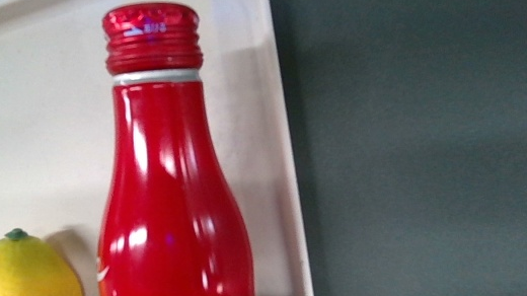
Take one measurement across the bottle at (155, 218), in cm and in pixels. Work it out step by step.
Real size: about 4.1 cm
Endpoints: (103, 218), (241, 218)
Size in the image = 241 - 103 = 138 px
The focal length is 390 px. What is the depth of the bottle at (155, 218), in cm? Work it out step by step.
Depth = focal length * real size / size in the image = 390 * 4.1 / 138 = 11.6 cm
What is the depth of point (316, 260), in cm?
16.3
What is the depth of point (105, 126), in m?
0.182
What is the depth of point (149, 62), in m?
0.102
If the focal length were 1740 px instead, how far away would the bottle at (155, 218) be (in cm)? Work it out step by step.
Depth = focal length * real size / size in the image = 1740 * 4.1 / 138 = 51.7 cm
